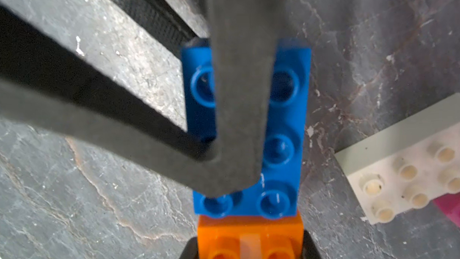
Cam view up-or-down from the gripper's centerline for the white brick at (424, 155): Up
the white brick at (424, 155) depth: 11.4 centimeters
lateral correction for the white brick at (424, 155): Right: 8.1 centimeters
